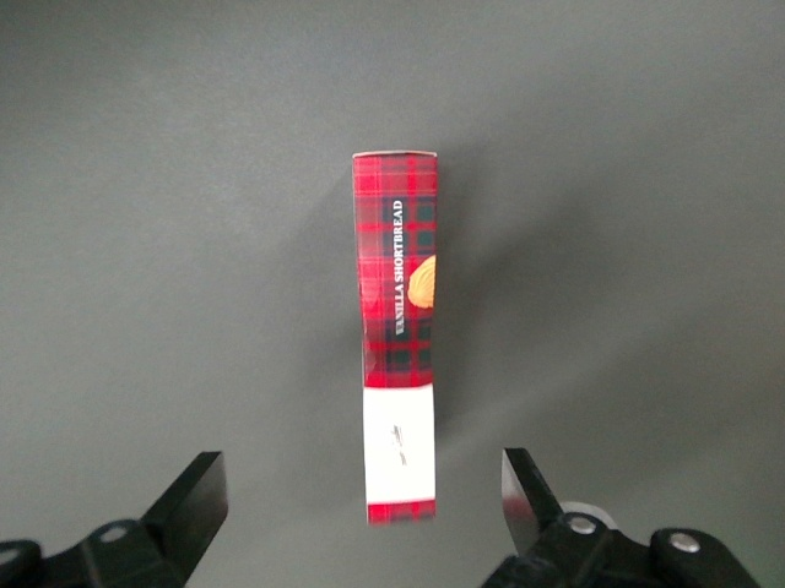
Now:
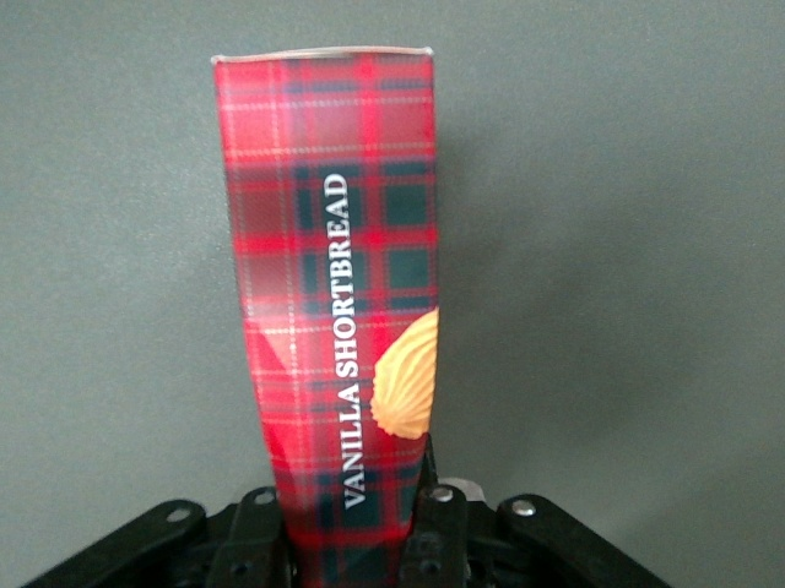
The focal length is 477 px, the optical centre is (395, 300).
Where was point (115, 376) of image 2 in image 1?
[246, 301]
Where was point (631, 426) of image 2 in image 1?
[551, 335]
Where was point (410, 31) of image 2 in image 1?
[425, 101]
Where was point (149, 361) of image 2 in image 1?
[266, 292]
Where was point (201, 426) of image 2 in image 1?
[295, 332]
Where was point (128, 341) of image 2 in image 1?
[254, 280]
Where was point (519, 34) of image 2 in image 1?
[487, 104]
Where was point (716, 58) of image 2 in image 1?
[599, 119]
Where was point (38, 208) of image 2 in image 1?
[207, 201]
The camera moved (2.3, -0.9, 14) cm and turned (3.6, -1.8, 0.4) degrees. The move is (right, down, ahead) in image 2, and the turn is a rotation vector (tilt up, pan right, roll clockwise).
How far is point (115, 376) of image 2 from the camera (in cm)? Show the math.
Same point in image 1: (246, 301)
Lens distortion: small
Corrected for the turn = (246, 301) rotated by (-3.6, 1.8, -0.4) degrees = (262, 332)
Parallax in x = 262 − 115 = 147 px
Pixels from centre = 262 − 395 = -133 px
Depth = (focal length × move right − pixels from centre × move ahead) / parallax = (477 × 2.3 − (-133) × 14) / 147 = (1097.1 − (-1862)) / 147 = 2959.1 / 147 = 20.1 cm
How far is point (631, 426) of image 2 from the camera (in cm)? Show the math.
Same point in image 1: (551, 335)
Lens distortion: small
Corrected for the turn = (551, 335) rotated by (-3.6, 1.8, -0.4) degrees = (569, 365)
Parallax in x = 569 − 631 = -62 px
Pixels from centre = 569 − 395 = 174 px
Depth = (focal length × move right − pixels from centre × move ahead) / parallax = (477 × 2.3 − 174 × 14) / (-62) = (1097.1 − 2436) / (-62) = -1338.9 / (-62) = 21.6 cm
